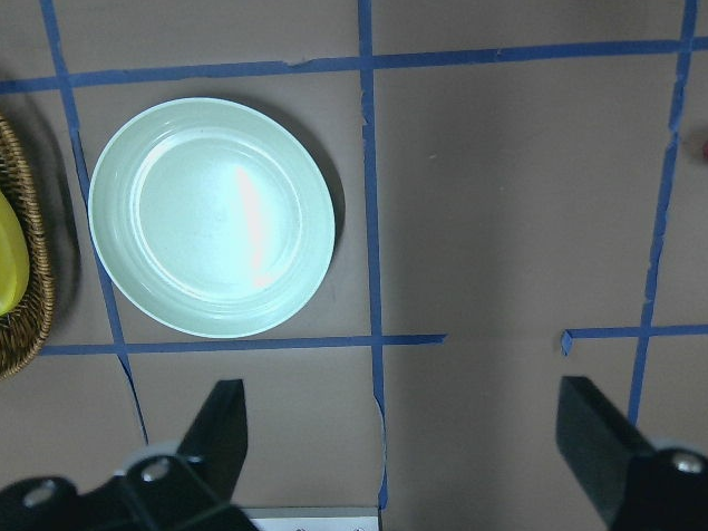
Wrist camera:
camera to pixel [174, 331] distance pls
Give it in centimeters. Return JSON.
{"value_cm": 48.3}
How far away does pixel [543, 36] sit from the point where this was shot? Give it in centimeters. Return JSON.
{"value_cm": 38.4}
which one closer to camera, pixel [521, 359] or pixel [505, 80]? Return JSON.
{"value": "pixel [505, 80]"}
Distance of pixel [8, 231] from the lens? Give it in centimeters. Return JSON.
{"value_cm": 41.9}
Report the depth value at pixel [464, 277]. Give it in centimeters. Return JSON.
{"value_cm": 45.2}
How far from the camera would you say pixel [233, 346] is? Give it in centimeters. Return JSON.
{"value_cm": 48.6}
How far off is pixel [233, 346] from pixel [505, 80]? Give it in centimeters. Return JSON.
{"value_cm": 32.6}
